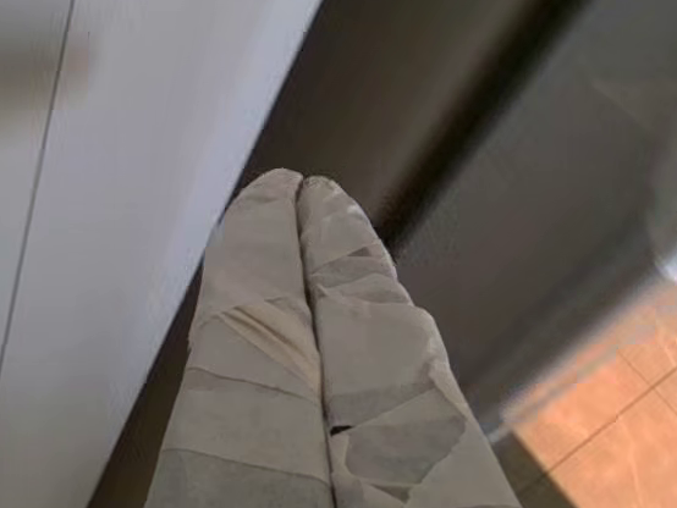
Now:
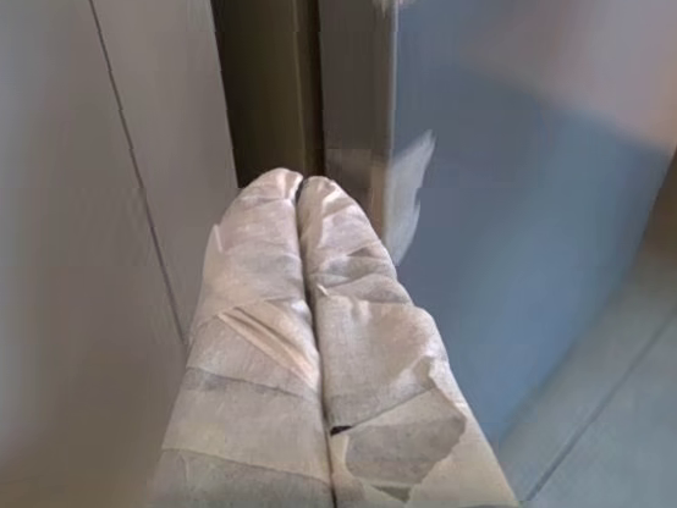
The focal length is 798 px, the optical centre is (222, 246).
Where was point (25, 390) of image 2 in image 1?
out of view
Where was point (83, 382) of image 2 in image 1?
out of view
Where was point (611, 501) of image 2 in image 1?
out of view
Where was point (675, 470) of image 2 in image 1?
out of view
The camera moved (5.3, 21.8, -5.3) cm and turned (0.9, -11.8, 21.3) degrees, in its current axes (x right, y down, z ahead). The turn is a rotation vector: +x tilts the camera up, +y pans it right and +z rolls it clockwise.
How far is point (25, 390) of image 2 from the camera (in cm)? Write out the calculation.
Same point in image 1: out of view, so can't triangulate
Depth by eye ~ 39.7 cm
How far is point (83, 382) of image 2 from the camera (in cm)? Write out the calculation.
Same point in image 1: out of view, so can't triangulate
Depth by eye ~ 43.3 cm
